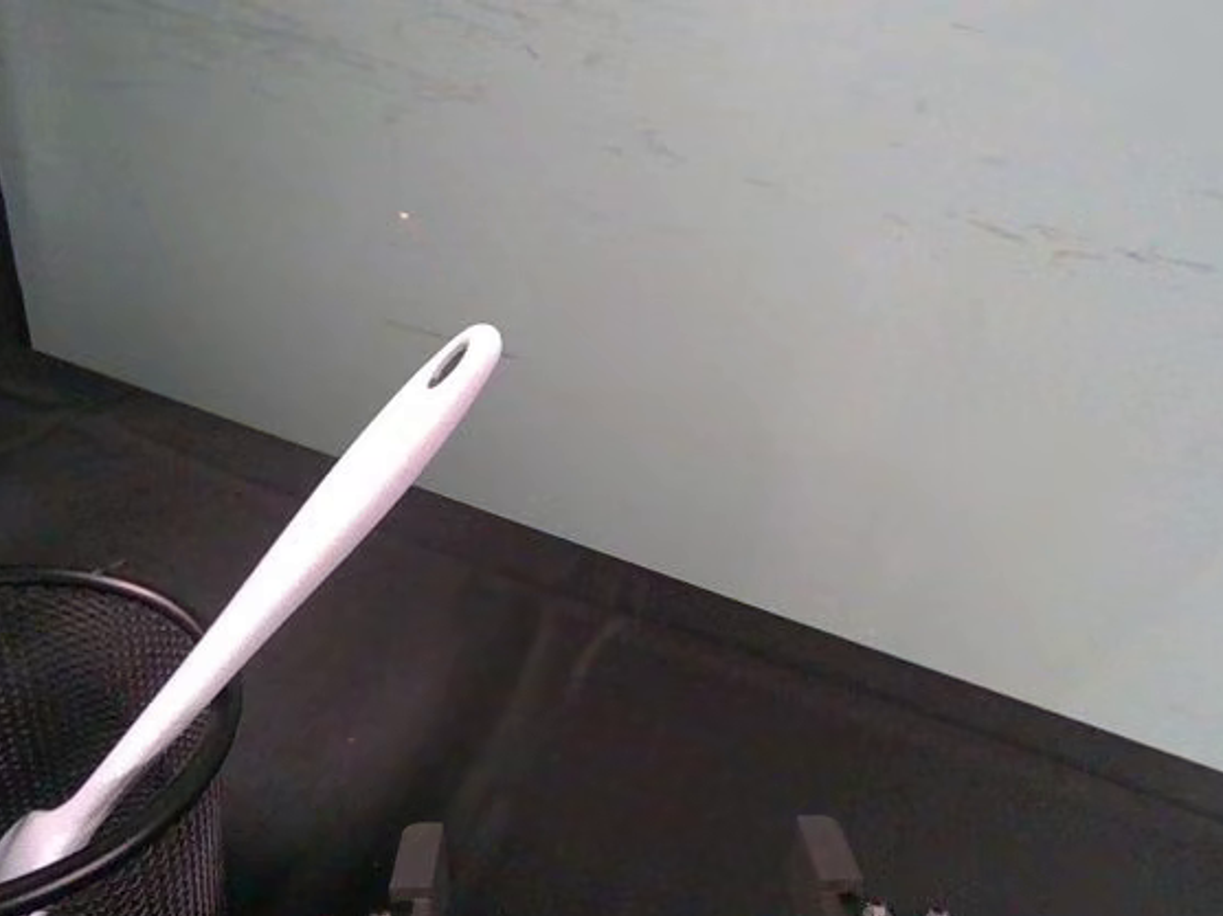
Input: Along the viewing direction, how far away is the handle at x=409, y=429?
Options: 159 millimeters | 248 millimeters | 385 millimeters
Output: 159 millimeters
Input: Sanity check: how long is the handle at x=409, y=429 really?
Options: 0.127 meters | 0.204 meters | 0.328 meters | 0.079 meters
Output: 0.127 meters
